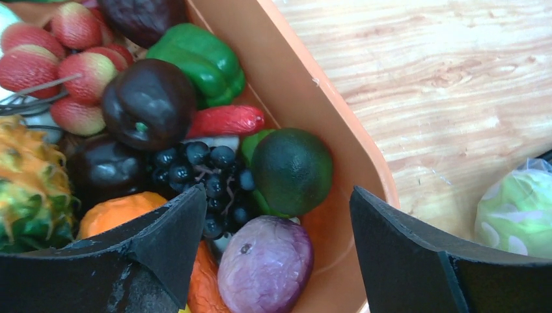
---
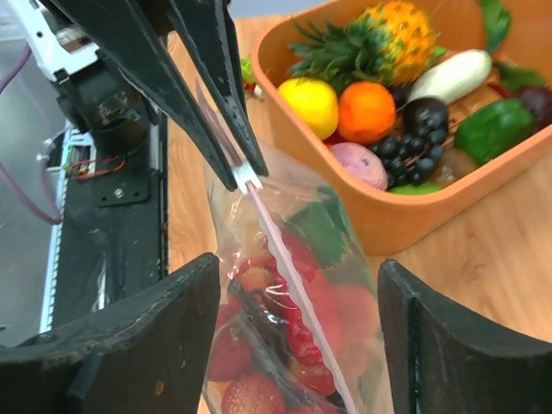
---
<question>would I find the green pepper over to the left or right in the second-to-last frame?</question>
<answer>left</answer>
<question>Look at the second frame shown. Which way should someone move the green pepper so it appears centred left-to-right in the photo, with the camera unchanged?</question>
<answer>left</answer>
